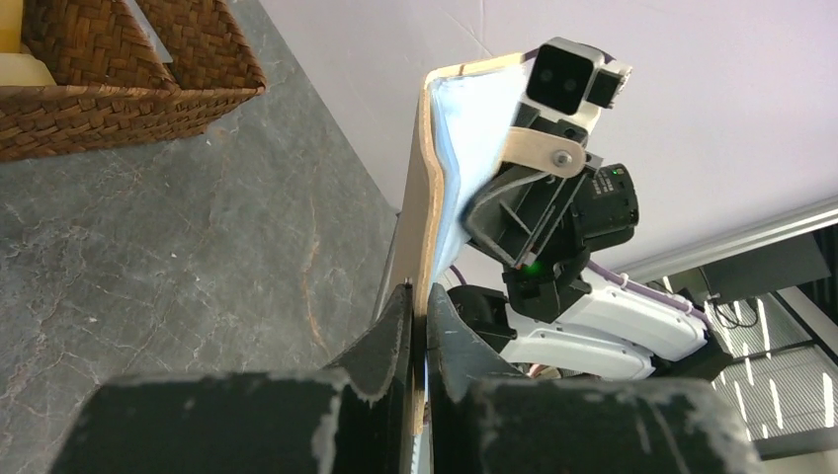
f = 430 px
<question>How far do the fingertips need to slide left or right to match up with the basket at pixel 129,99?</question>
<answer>left by 15.7cm</answer>
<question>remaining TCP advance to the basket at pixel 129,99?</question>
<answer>12.3cm</answer>
